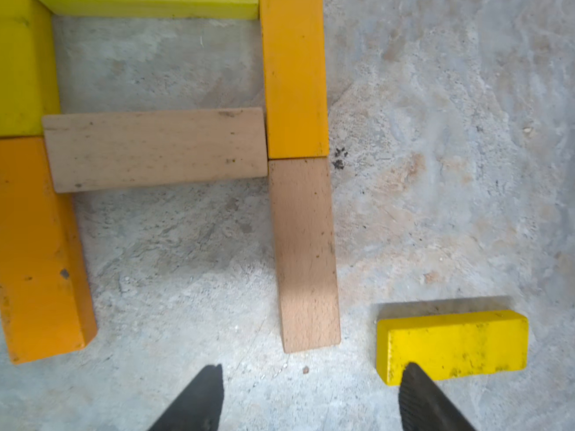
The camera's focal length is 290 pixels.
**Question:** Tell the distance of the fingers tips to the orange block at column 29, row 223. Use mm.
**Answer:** 128

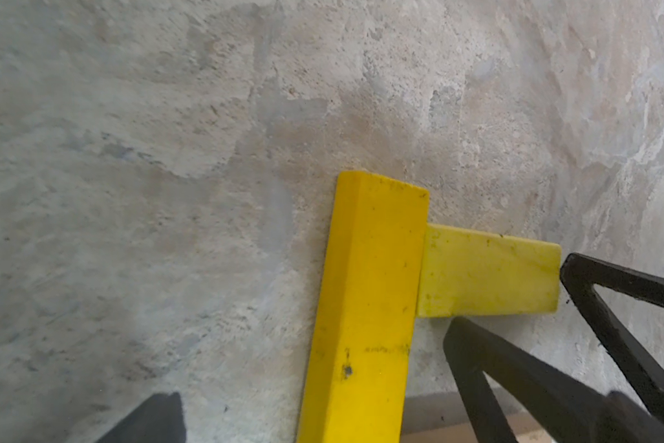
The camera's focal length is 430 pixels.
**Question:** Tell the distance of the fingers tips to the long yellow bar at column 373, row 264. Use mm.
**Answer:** 39

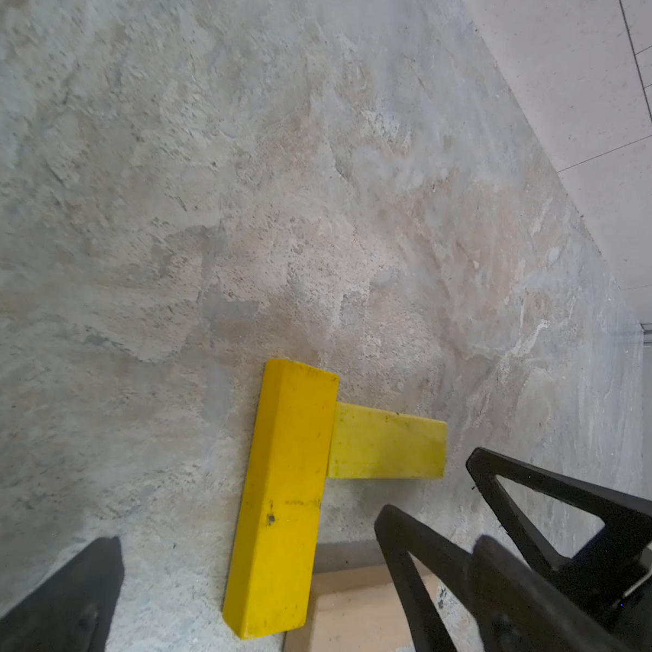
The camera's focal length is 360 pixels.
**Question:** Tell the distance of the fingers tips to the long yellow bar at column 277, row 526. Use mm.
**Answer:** 35

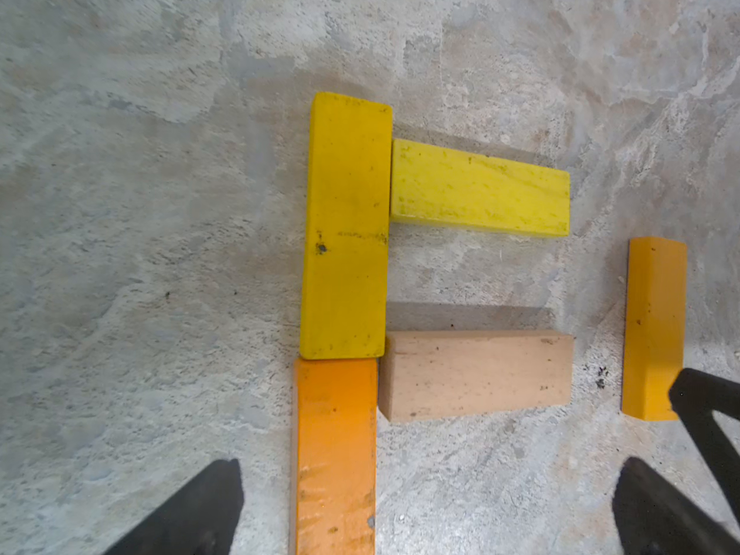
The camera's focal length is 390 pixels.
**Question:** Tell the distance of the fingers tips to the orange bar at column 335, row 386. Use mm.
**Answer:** 53

